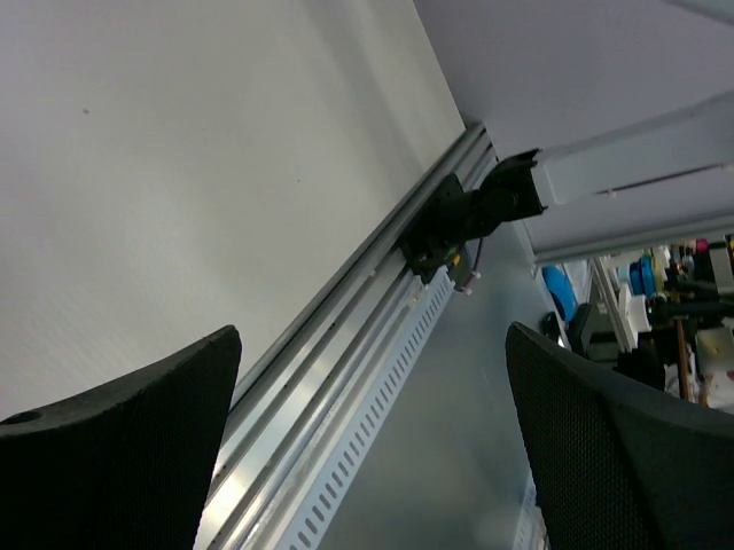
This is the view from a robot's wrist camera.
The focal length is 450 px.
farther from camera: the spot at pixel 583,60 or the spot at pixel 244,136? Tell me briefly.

the spot at pixel 583,60

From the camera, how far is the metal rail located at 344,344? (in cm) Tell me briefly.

I'd estimate 43.6cm.

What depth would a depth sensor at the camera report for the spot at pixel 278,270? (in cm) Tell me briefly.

I'd say 38.5cm.

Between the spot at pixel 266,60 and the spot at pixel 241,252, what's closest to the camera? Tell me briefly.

The nearer one is the spot at pixel 241,252.

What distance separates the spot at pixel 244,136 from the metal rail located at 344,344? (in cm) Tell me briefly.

About 20.9cm.

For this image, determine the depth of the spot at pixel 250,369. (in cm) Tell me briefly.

Around 34.8cm.

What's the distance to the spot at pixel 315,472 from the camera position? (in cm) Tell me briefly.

Its depth is about 37.9cm.

